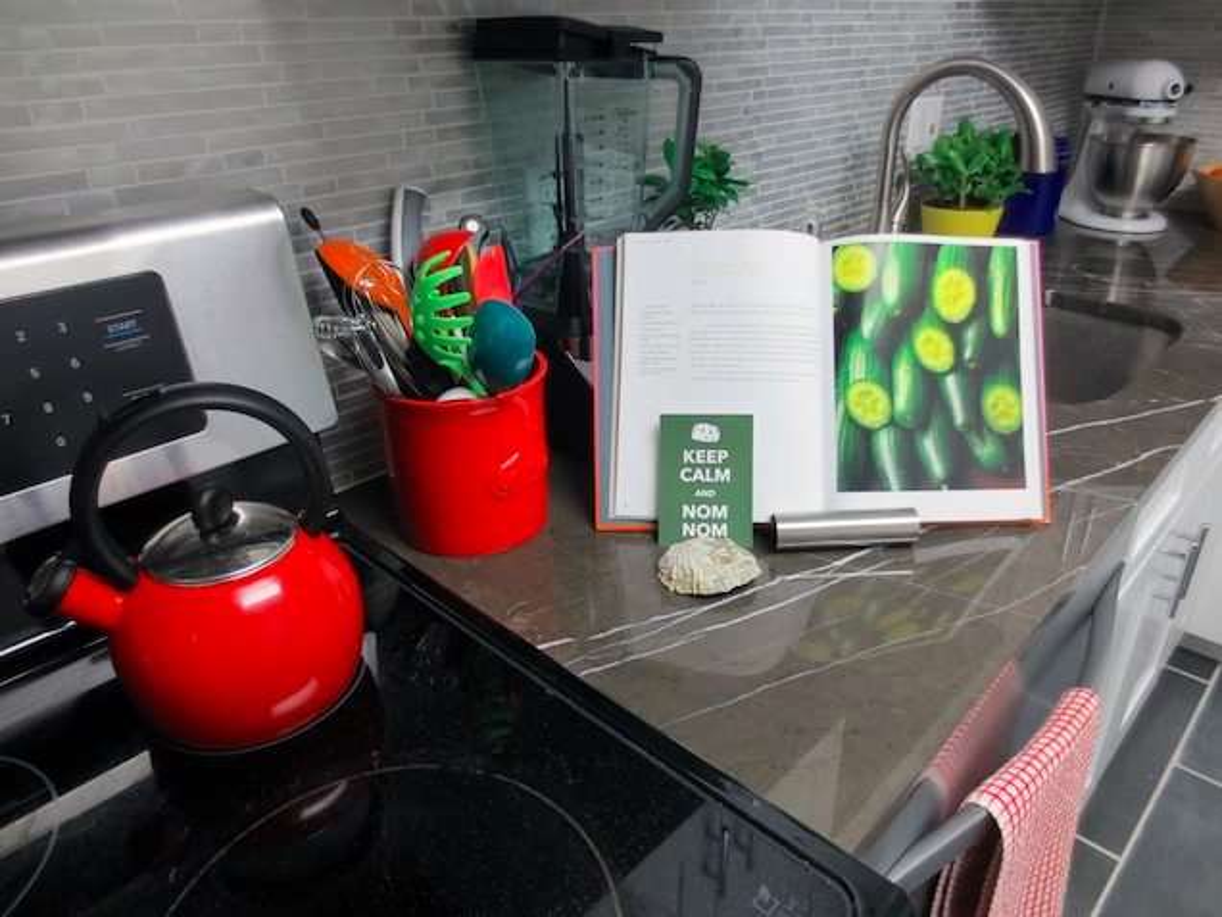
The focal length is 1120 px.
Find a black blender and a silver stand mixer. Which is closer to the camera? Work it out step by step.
Black blender: pixel (577, 173), depth ≈ 120.6 cm
Silver stand mixer: pixel (1128, 148), depth ≈ 195.6 cm
Comparison: 120.6 < 195.6
Answer: black blender
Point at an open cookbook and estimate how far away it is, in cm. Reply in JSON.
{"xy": [829, 371], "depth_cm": 104.9}
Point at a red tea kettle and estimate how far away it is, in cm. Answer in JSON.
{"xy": [214, 591], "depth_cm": 77.9}
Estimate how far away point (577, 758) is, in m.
0.808
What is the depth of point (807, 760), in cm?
80.3
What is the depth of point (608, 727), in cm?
83.0
